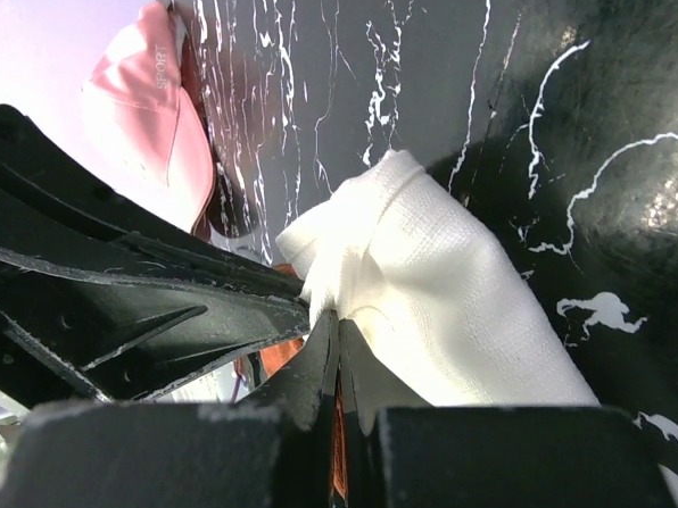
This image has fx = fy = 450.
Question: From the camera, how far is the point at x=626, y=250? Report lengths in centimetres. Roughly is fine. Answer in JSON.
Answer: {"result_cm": 10}

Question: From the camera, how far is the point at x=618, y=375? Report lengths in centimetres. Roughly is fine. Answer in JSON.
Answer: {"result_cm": 11}

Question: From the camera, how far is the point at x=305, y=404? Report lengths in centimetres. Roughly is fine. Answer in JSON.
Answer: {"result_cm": 8}

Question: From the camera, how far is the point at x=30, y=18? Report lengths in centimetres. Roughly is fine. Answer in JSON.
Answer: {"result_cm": 57}

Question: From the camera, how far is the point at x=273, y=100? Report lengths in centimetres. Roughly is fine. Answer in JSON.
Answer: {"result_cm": 29}

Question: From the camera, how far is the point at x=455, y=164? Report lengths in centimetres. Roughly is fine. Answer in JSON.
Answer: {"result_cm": 15}

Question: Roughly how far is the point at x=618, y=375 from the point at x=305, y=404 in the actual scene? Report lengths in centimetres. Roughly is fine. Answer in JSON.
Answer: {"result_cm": 9}

